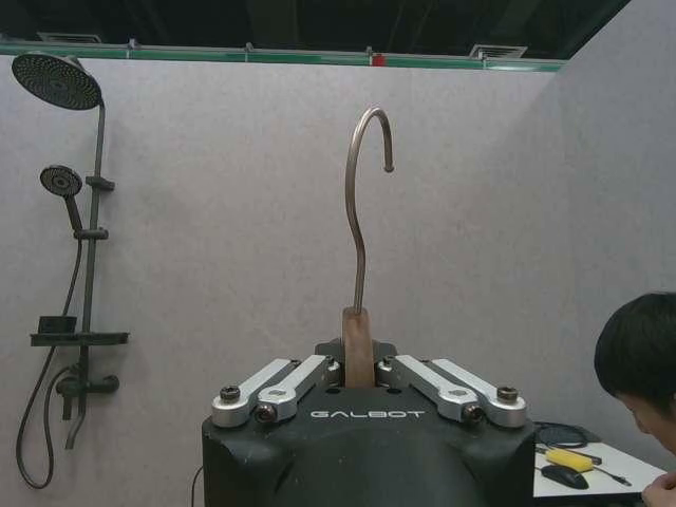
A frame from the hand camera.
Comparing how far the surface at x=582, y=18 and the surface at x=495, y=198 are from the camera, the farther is the surface at x=582, y=18.
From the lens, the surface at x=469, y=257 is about 157 cm away.
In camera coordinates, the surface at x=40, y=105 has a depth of 153 cm.
